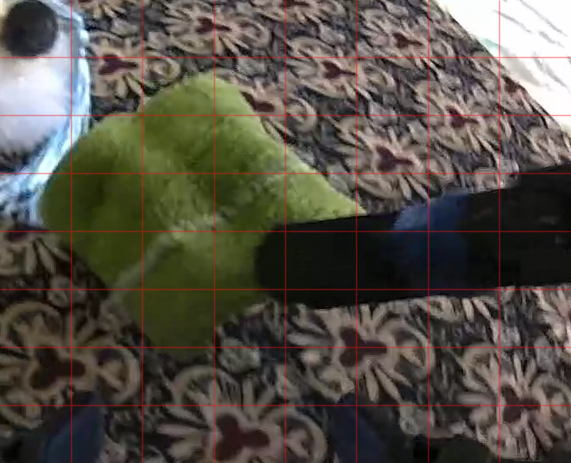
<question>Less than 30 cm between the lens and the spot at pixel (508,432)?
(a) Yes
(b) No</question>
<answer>a</answer>
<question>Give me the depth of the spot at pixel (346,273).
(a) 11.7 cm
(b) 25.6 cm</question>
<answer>a</answer>
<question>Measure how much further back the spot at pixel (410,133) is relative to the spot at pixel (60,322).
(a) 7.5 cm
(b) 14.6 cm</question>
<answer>a</answer>
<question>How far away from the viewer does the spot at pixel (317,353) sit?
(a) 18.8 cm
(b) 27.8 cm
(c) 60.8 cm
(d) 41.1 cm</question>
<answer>a</answer>
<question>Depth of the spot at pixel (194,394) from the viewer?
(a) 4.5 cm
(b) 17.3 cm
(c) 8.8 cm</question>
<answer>b</answer>
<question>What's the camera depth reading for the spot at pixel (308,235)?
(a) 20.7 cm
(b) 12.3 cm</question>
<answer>b</answer>
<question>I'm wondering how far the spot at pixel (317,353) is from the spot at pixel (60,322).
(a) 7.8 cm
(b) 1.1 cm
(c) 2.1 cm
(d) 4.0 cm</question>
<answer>a</answer>
